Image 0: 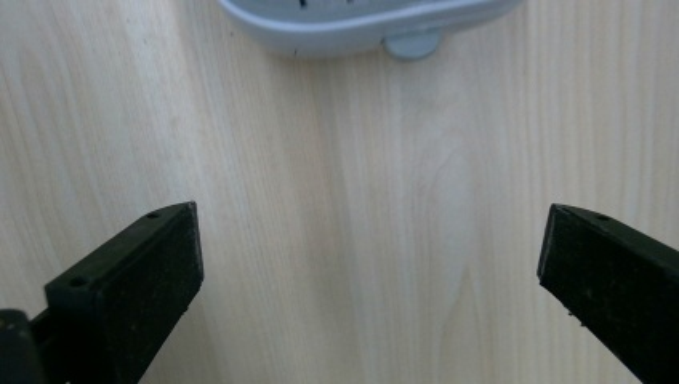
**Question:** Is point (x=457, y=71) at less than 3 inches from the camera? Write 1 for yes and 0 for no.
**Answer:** 0

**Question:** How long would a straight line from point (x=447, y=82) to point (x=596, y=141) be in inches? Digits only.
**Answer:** 3.8

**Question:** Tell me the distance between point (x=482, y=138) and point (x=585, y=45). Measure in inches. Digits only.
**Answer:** 2.9

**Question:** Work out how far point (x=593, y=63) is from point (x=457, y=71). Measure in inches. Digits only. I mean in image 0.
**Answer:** 3.1

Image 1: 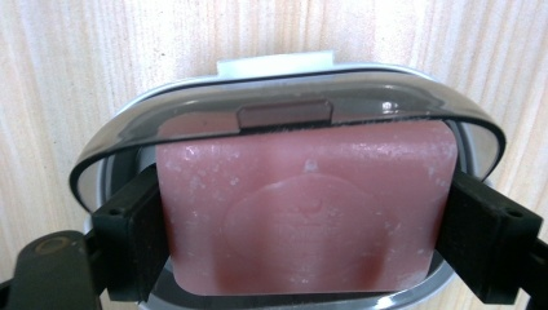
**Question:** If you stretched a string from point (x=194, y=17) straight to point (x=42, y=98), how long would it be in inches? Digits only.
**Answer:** 3.1

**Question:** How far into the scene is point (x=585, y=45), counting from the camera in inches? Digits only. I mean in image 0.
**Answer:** 7.2

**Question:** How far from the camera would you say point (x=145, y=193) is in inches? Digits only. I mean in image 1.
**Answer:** 2.8

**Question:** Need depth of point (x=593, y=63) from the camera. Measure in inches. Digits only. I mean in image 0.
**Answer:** 7.3

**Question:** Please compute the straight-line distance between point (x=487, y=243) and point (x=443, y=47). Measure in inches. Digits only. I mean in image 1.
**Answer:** 3.6

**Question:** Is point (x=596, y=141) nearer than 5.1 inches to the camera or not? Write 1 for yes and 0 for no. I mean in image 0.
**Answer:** 0

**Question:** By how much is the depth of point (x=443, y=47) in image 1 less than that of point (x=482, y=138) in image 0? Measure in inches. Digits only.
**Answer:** 2.6

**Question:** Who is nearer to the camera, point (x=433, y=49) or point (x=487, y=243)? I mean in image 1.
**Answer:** point (x=487, y=243)

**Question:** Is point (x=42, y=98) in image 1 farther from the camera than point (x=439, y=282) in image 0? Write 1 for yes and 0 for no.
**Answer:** 0

